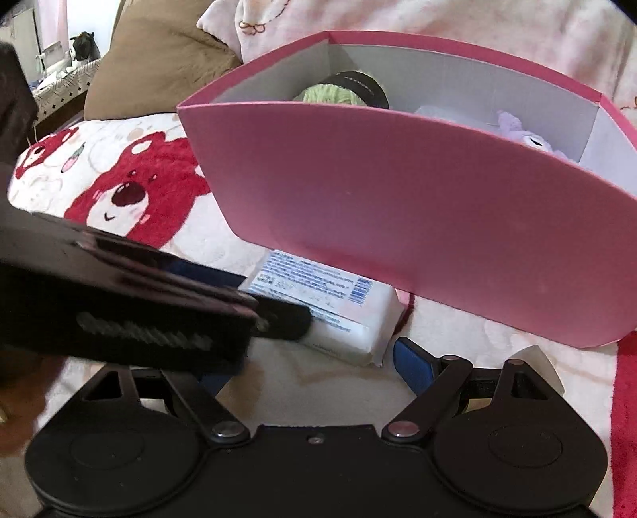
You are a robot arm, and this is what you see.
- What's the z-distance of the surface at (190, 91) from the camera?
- roughly 13.6 inches
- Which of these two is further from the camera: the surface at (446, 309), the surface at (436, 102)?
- the surface at (436, 102)
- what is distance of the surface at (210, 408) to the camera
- roughly 2.5 inches
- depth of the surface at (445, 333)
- roughly 6.2 inches
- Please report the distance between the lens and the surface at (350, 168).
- roughly 4.7 inches
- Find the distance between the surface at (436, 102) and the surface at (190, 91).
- roughly 13.2 inches
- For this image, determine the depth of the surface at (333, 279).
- roughly 6.4 inches
